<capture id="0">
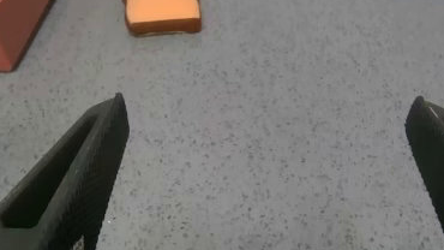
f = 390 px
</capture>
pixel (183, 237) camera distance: 27.2 centimetres
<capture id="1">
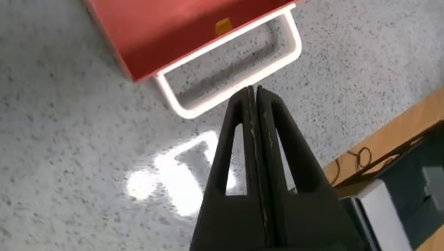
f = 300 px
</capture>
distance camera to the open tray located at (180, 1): 29.2 centimetres
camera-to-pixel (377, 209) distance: 45.0 centimetres
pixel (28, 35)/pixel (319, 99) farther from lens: pixel (319, 99)
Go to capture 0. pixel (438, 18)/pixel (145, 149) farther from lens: pixel (438, 18)
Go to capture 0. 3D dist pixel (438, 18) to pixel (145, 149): 40.5 centimetres
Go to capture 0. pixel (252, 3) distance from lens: 49.3 centimetres
